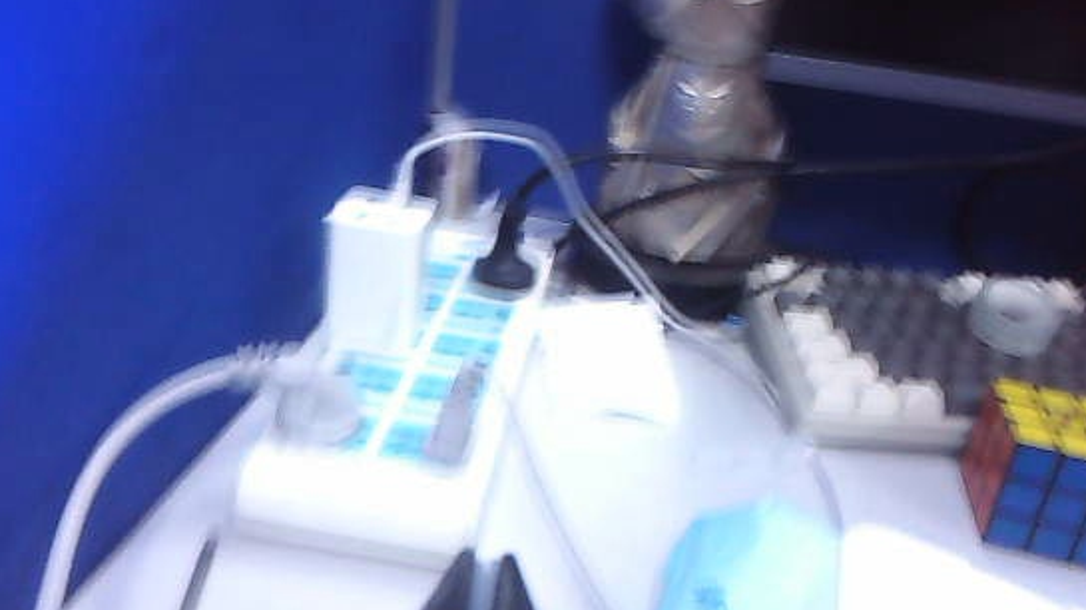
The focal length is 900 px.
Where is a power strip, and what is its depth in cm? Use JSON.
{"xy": [409, 383], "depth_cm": 42.2}
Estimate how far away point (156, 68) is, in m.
0.321
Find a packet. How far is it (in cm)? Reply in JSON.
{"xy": [748, 601], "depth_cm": 29.9}
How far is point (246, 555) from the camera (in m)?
0.356
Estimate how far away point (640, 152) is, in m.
0.592
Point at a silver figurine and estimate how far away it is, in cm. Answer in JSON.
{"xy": [708, 82], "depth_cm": 57.2}
